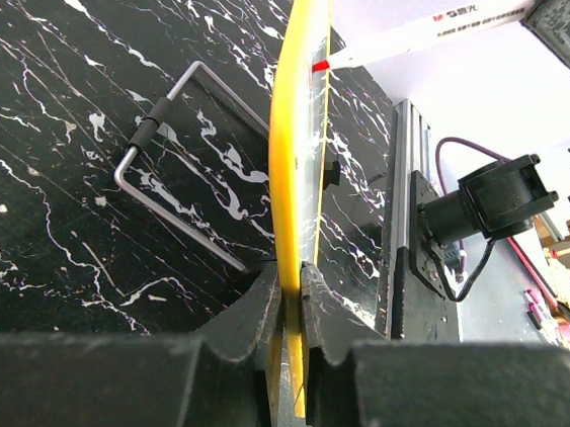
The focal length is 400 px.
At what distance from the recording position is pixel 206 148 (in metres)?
0.310

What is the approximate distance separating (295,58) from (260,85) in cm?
32.2

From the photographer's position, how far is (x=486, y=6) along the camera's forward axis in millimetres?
134

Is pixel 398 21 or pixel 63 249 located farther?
pixel 398 21

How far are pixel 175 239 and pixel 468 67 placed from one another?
644 mm

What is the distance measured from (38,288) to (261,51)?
0.336 meters

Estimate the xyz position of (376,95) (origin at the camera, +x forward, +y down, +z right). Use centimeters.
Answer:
(64.1, -19.1, 14.8)

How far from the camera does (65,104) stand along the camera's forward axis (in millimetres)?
239

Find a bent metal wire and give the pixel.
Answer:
(166, 212)

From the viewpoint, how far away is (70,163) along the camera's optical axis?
22.6 cm

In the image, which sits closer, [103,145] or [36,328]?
[36,328]

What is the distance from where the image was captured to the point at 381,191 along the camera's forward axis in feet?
1.656

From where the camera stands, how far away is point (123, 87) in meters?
0.276

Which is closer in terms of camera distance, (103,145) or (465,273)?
(103,145)

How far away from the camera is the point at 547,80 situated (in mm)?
682

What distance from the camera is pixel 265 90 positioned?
0.405m

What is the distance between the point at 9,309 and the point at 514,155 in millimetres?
893

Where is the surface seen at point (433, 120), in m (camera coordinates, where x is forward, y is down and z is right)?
(0.776, -0.183, 0.295)
